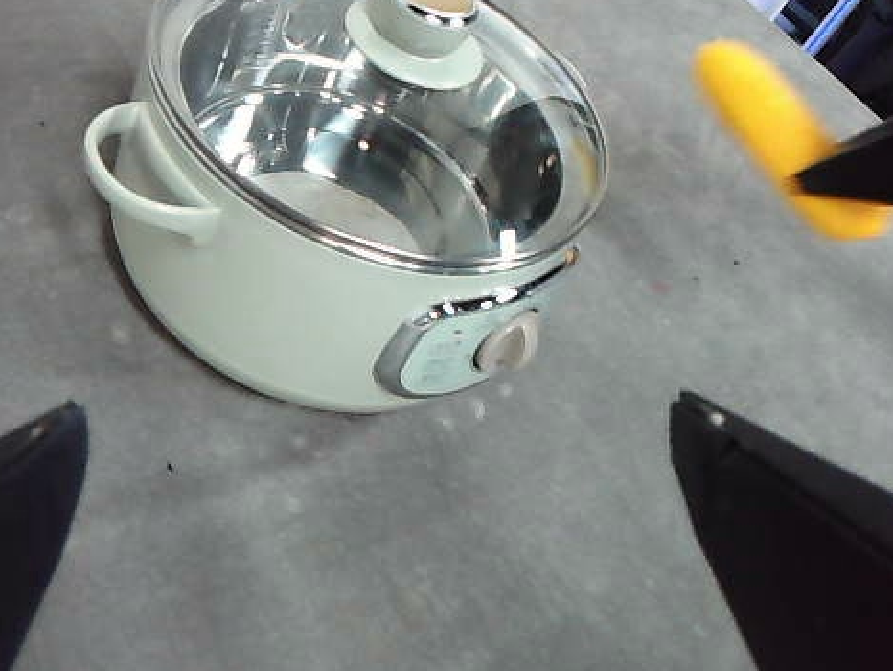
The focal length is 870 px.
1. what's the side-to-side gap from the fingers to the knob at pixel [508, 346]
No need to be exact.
Right 6 cm.
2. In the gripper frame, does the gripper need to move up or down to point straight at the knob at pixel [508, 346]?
Down.
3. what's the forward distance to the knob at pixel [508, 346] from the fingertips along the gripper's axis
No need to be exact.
26 cm.
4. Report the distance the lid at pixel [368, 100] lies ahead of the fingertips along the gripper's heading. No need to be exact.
39 cm.
